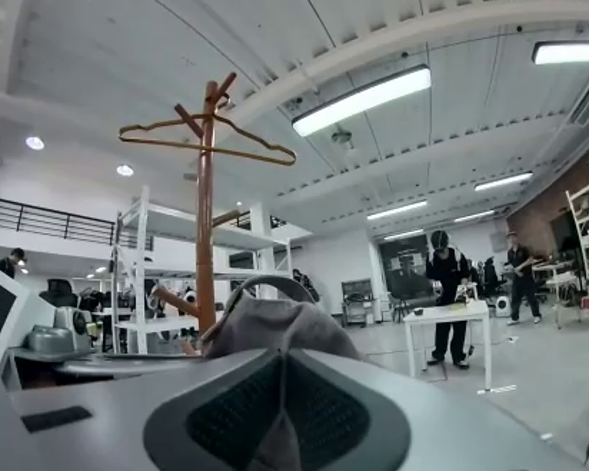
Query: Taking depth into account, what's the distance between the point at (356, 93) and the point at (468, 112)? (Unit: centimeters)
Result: 180.4 centimeters
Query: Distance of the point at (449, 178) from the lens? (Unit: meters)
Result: 3.735 meters
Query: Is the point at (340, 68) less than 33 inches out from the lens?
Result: no
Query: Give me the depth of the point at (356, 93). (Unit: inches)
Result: 58.7 inches
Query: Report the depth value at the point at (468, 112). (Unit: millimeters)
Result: 2062 millimeters
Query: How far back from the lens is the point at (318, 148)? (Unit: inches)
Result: 107.8 inches
